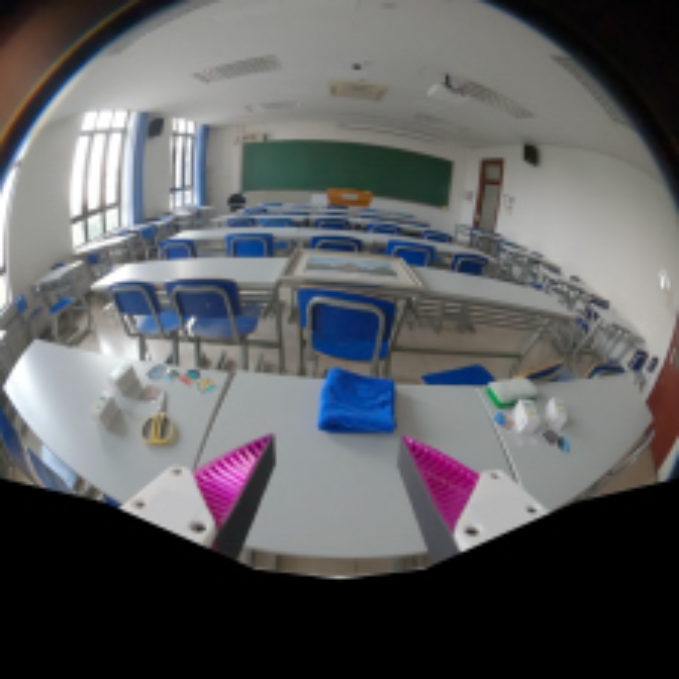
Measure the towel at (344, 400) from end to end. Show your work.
Physical span ≈ 14.9 cm
Edge pixels: (319, 400), (392, 400)
Span in the image = 392 − 319 = 73 px
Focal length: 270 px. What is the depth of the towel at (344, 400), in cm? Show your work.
Distance = focal length × physical span ÷ span in the image = 270 × 14.9 ÷ 73 = 55.1 cm
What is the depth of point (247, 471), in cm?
10.2
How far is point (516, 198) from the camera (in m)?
4.081
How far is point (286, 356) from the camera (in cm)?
194.0
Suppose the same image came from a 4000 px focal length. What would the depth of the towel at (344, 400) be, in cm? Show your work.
Distance = focal length × physical span ÷ span in the image = 4000 × 14.9 ÷ 73 = 816.4 cm
